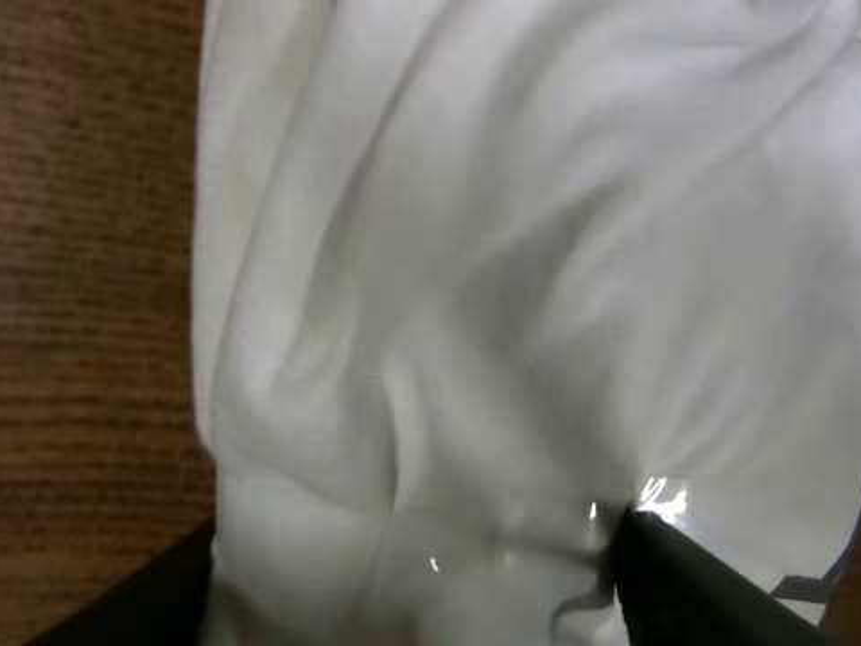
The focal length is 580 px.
The gripper's remaining advance to be level with the fabric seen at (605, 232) is 3 centimetres.
Centering the claw on the fabric means moving it 3 centimetres to the right and 4 centimetres up.
